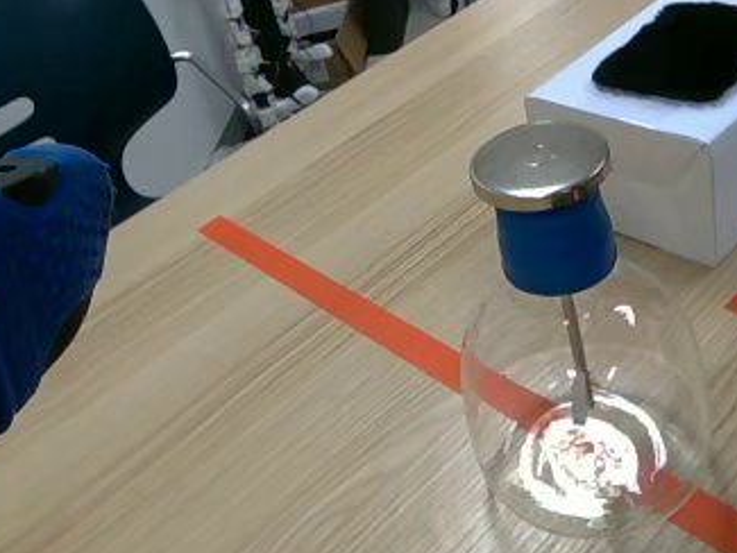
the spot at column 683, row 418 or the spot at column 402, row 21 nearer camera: the spot at column 683, row 418
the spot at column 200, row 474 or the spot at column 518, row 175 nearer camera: the spot at column 518, row 175
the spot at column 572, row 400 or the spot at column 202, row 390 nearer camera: the spot at column 572, row 400
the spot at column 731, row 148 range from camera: 42.1cm
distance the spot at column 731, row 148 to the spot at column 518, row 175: 18.6cm
